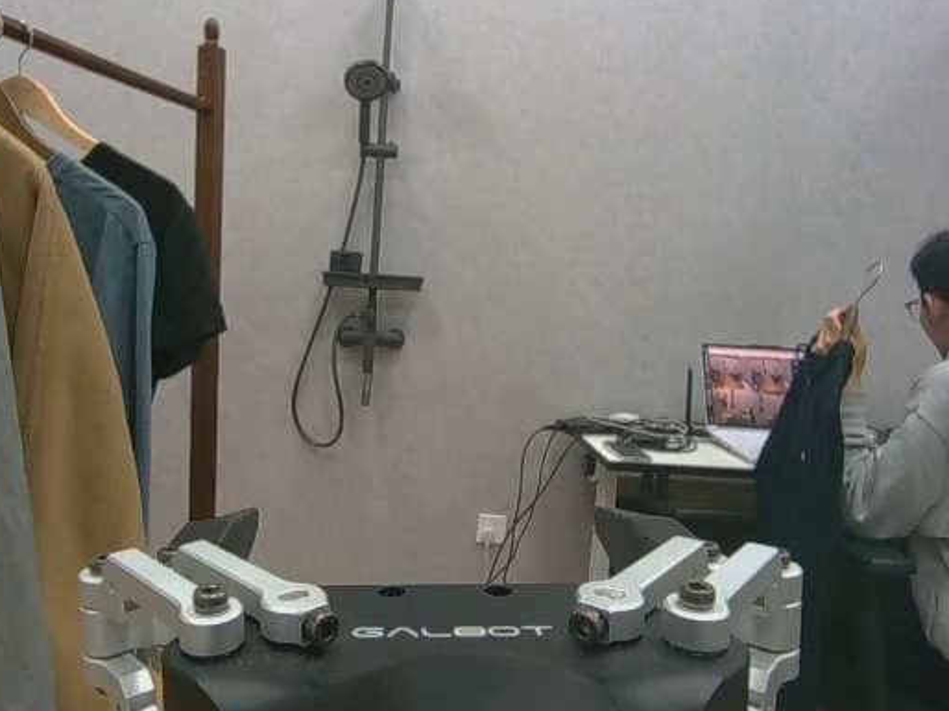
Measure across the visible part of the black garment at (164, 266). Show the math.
Real size ≈ 25.8 cm
Endpoints: (129, 158), (195, 358)
Size in pixels = √((195 − 129)² + (358 − 158)²) = 211 px
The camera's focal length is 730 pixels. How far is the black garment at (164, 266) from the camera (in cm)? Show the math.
Distance from the camera = focal length × real size ÷ size in pixels = 730 × 25.8 ÷ 211 = 89.3 cm
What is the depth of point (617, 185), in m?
2.088
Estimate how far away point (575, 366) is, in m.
2.143
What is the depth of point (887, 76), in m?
2.047
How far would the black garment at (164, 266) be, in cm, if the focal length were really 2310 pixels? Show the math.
Distance from the camera = focal length × real size ÷ size in pixels = 2310 × 25.8 ÷ 211 = 282.5 cm
